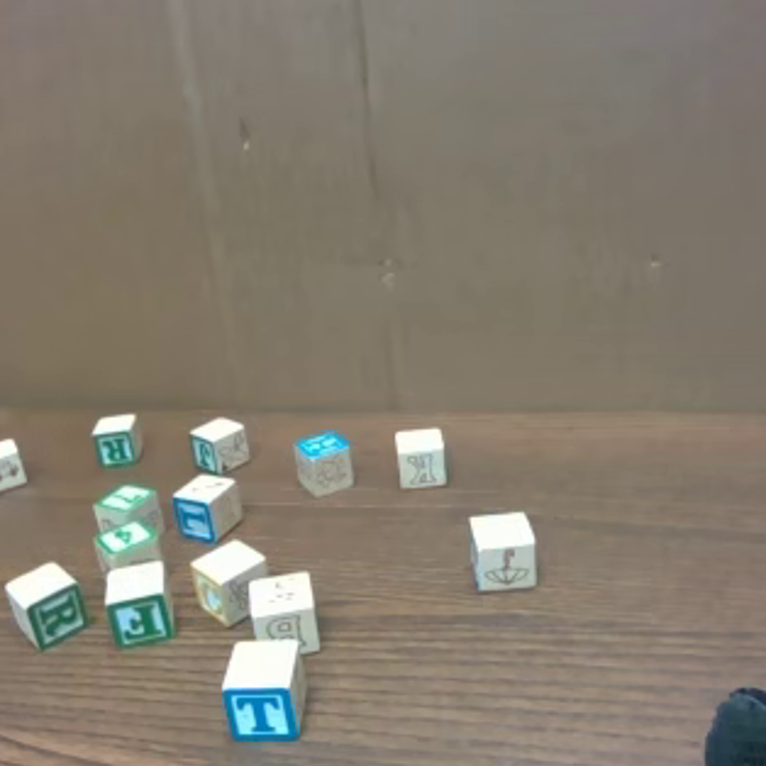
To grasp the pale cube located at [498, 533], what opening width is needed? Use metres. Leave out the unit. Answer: 0.032
